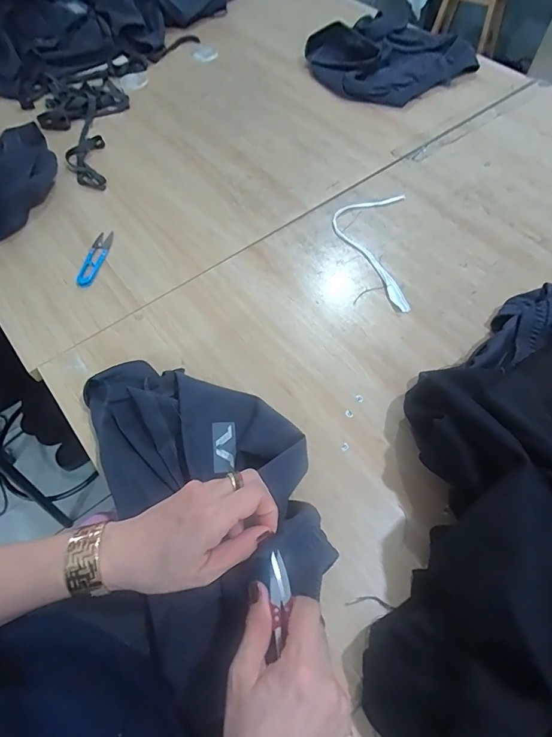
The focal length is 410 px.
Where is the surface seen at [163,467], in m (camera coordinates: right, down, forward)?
(-0.130, 0.114, 0.474)

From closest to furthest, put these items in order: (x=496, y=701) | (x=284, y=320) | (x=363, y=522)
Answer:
(x=496, y=701) < (x=363, y=522) < (x=284, y=320)

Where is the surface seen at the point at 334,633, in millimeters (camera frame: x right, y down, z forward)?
(58, 261, 402)

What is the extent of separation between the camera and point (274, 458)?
40.5 centimetres

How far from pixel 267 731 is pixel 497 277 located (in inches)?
24.57

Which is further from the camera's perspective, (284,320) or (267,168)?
(267,168)

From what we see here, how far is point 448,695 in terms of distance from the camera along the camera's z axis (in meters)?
0.318

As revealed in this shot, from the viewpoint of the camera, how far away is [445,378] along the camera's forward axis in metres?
0.459

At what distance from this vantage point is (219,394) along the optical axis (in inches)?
19.08

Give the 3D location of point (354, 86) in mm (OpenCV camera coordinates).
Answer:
(170, -614, 890)

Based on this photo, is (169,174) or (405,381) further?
(169,174)

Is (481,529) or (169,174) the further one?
(169,174)

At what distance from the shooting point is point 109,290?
0.626 m

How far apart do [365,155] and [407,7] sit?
4.553 feet

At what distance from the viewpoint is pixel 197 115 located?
833 millimetres

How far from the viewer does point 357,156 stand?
78.0 centimetres

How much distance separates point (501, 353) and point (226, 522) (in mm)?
419

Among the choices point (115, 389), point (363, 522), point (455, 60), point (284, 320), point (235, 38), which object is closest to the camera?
point (363, 522)

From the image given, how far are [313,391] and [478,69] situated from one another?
2.885 feet

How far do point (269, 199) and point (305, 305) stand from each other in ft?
0.838

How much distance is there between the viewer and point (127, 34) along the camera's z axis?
945 millimetres

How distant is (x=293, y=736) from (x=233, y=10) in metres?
1.446

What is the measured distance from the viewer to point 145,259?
2.181ft
